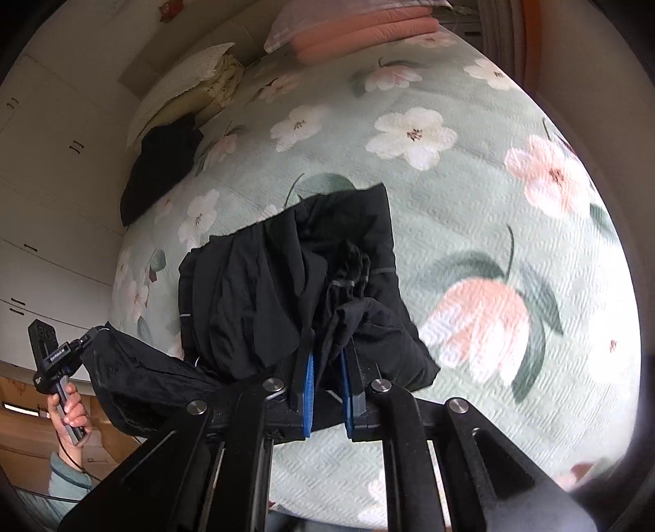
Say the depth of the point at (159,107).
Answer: About 35.9 inches
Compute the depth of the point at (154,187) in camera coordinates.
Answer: About 37.1 inches
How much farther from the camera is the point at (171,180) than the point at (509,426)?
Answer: About 26.3 inches
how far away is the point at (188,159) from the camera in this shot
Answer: About 35.0 inches
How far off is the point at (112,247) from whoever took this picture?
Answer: About 55.7 inches
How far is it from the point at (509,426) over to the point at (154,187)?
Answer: About 56.7 inches
